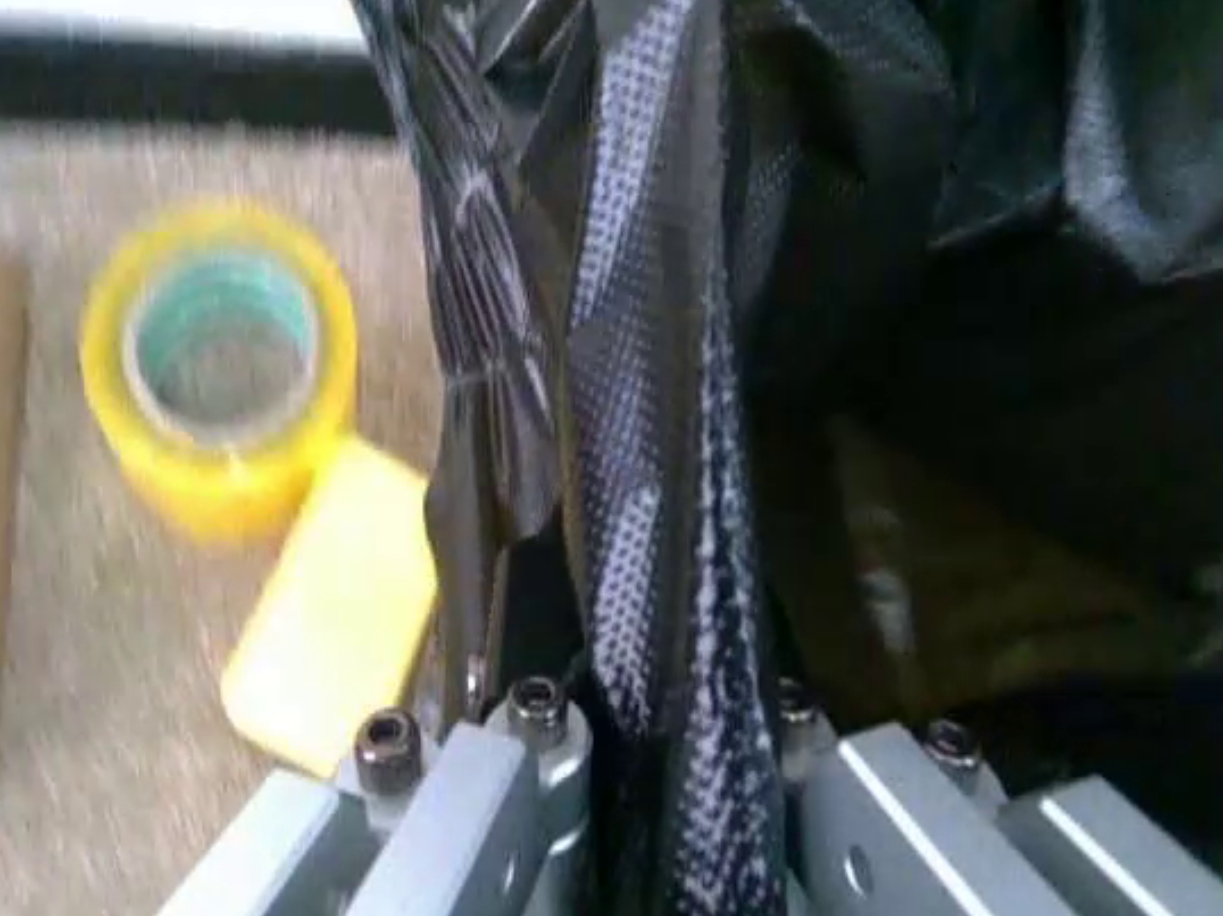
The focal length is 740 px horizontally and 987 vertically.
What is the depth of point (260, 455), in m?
0.33
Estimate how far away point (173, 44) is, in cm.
38.9
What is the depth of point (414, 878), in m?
0.07
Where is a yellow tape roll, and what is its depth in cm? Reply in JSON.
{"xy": [221, 380], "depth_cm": 37.2}
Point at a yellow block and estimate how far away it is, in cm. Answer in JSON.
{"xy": [333, 626], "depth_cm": 31.4}
